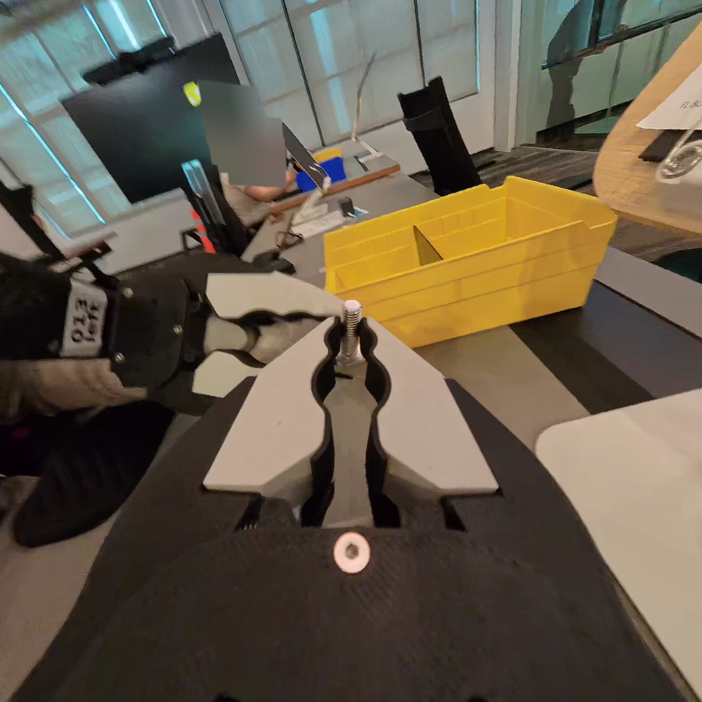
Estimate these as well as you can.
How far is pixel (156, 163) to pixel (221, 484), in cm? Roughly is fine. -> 418 cm
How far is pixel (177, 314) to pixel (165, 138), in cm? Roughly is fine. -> 397 cm
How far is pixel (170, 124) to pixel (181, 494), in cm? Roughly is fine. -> 407 cm
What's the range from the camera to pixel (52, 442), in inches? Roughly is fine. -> 15 in
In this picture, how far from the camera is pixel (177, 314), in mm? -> 174 mm
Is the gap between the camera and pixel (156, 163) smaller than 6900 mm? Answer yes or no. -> Yes
